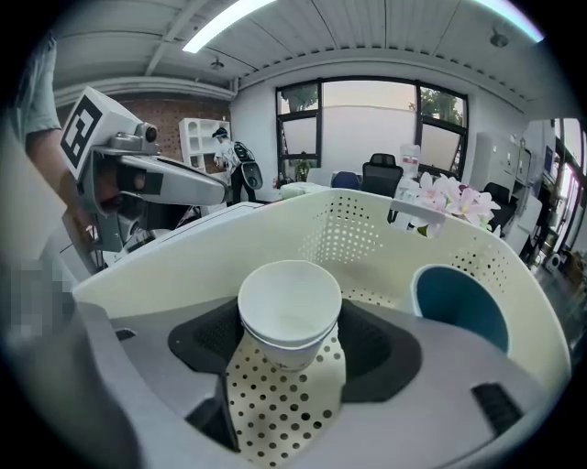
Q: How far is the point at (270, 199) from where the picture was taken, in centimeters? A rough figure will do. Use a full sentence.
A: The depth of the point at (270, 199) is 311 cm.
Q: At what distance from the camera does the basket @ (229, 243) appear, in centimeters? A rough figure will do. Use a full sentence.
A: Seen from the camera, the basket @ (229, 243) lies at a depth of 10 cm.
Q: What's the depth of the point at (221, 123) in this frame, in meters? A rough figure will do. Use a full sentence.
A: The point at (221, 123) has a depth from the camera of 2.19 m.
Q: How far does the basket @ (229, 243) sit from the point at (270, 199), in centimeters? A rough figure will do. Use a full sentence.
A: The distance of the point at (270, 199) from the basket @ (229, 243) is about 314 cm.
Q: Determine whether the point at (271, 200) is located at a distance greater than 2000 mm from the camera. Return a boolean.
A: true
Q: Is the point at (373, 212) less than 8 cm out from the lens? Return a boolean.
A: false
